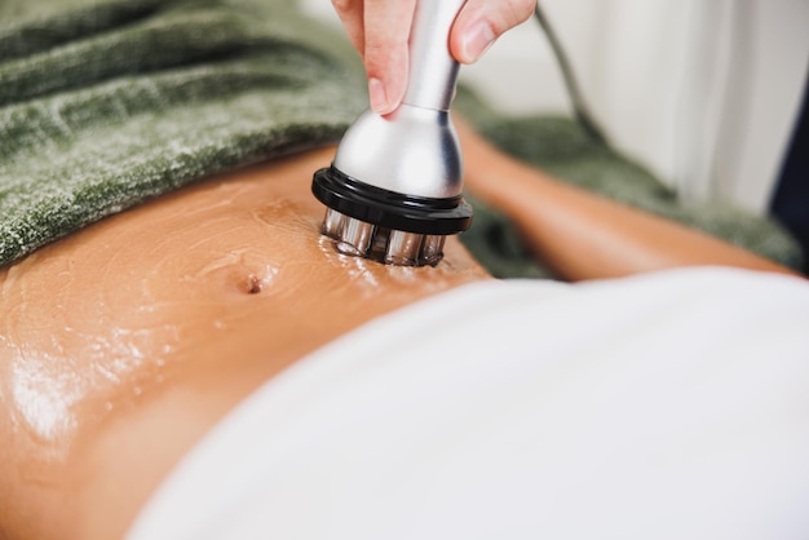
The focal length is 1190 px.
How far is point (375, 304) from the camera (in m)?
0.555
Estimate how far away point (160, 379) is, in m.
0.532
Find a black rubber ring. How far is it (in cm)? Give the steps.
Position in the image: (390, 206)
Opposite edges: (312, 186), (471, 224)
Apparent size = √((471 − 312)² + (224 − 186)²) = 163 px
Real size ≈ 7.5 cm
Depth = focal length × real size / apparent size = 1190 × 7.5 / 163 = 54.8 cm
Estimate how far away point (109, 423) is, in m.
0.527
